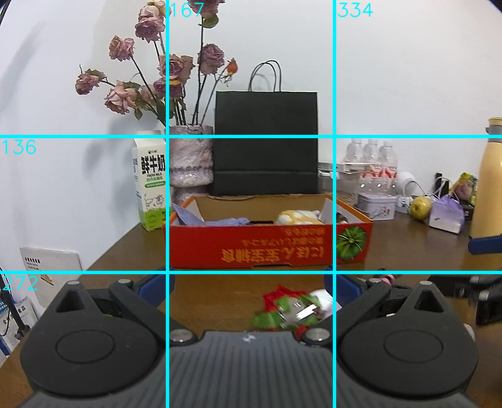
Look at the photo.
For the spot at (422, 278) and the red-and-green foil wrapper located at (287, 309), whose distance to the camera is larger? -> spot at (422, 278)
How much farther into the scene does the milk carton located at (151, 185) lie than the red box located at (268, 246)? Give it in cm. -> 15.8
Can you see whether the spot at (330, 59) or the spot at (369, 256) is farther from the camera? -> spot at (330, 59)
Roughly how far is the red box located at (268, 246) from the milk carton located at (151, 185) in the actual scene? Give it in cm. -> 31.3
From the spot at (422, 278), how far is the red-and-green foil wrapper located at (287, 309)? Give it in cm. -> 24.8
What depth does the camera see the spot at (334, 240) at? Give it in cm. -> 33.7
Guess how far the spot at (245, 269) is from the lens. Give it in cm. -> 34.4
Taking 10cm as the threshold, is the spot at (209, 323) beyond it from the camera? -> yes
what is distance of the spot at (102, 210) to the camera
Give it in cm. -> 66.2
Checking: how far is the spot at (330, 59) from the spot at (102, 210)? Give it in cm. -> 87.3
